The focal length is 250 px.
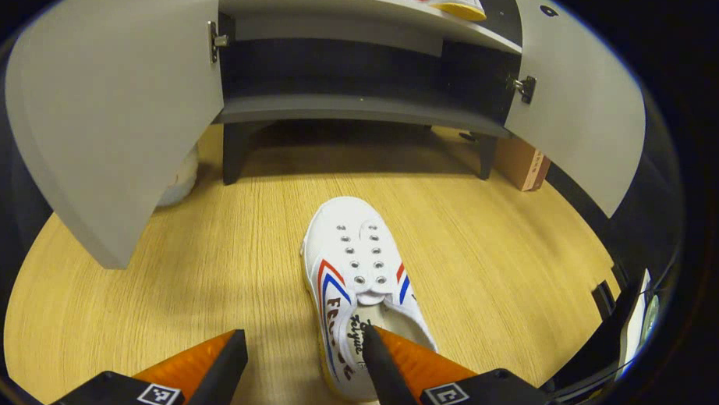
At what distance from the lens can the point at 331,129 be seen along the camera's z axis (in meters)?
0.472

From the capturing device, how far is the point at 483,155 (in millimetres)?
390

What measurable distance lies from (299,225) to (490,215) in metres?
0.273

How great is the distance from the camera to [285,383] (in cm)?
13.3

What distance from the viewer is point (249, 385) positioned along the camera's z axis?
0.123 m

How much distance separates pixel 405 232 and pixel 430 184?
12.7 cm

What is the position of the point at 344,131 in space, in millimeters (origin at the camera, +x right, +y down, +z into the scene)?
(-25, -159, 475)

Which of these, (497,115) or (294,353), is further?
(497,115)

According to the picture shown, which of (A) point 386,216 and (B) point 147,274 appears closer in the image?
(B) point 147,274

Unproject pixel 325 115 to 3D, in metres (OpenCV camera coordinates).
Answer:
(-0.035, -0.116, 0.277)

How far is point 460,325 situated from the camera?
0.197 metres

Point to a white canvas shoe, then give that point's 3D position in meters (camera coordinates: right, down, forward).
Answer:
(361, 294), at (0.004, 0.072, 0.164)

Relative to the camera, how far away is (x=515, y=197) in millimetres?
402

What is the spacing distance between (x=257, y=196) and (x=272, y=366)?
0.729ft

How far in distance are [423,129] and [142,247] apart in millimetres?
597

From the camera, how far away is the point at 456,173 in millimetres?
418

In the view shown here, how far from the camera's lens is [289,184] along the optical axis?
0.319m

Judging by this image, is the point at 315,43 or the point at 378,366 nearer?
the point at 378,366
